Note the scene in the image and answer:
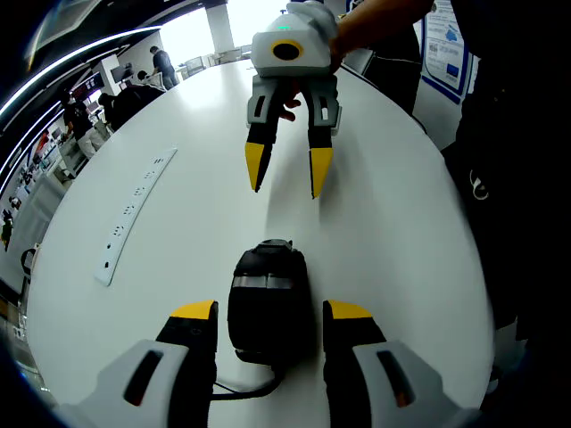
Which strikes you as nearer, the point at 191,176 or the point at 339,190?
the point at 339,190

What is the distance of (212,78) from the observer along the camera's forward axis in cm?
81.1

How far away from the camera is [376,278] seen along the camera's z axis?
16.3cm

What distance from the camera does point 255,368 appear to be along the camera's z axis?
12.4 centimetres

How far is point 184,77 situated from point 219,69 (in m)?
4.218

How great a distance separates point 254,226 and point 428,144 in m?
0.411

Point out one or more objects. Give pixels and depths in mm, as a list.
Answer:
- tape [268, 299]: 89 mm

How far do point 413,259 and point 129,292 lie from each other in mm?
346

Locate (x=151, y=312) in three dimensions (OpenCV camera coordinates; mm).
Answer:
(-144, 110, 154)

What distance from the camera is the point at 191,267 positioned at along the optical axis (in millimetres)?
186

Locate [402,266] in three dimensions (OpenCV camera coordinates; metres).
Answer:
(0.136, 0.056, 0.166)

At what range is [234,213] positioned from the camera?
225 millimetres

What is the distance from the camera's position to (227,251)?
0.641 feet

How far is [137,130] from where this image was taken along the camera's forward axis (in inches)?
19.20

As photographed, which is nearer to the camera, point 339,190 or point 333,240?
point 333,240

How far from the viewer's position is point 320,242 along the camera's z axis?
193mm

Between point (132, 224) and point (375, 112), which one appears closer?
point (132, 224)

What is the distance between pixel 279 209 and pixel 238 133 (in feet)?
0.696
